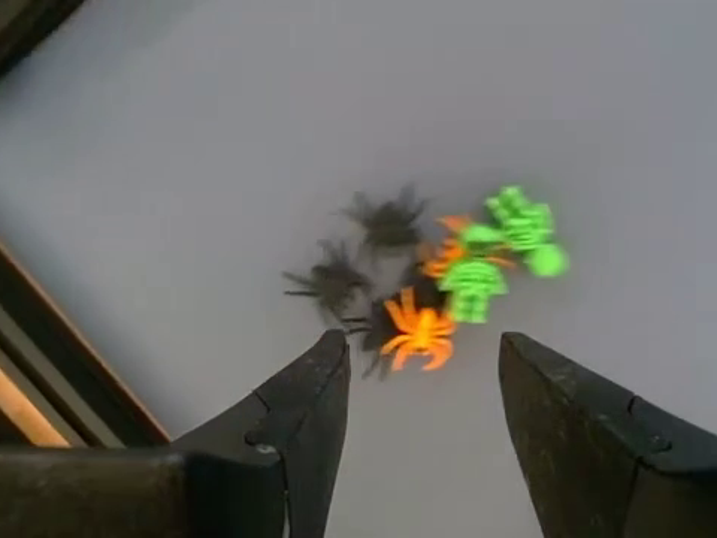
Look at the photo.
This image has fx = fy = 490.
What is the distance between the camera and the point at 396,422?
19 cm.
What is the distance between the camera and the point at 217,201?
18 cm.
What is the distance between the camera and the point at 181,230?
19 cm.
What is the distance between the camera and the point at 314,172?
18 cm.
